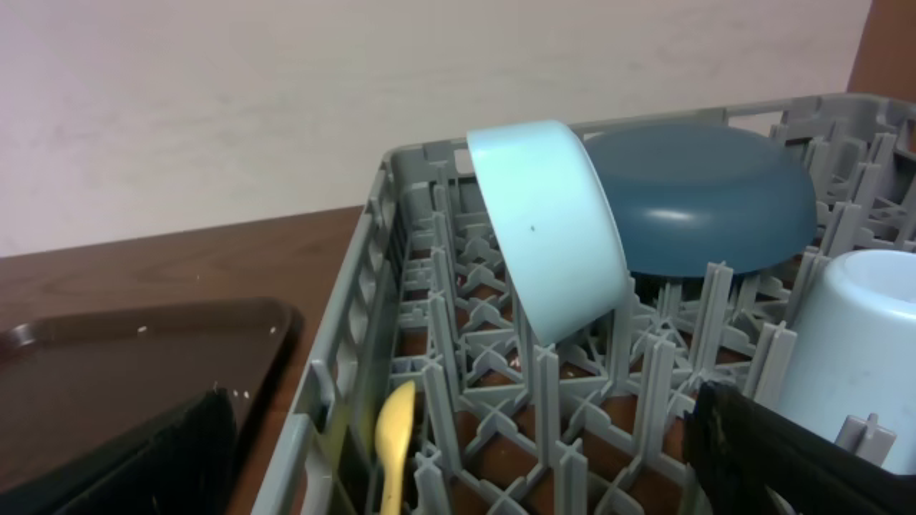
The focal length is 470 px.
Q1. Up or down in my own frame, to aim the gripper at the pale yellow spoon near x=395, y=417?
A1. down

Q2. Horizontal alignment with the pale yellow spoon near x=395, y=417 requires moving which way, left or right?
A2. left

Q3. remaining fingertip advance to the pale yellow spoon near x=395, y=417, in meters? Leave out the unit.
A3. 0.125

